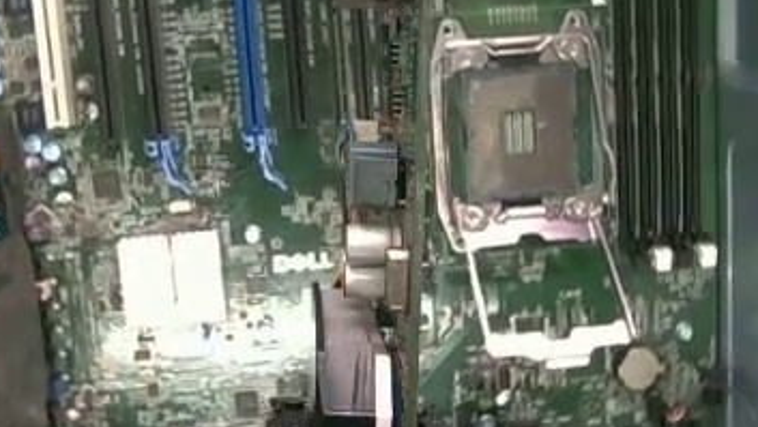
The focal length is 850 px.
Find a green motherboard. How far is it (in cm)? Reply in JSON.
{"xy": [183, 129], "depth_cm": 36.7}
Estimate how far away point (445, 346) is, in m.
0.385
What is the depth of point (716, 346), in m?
0.394
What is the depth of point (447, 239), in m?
0.378
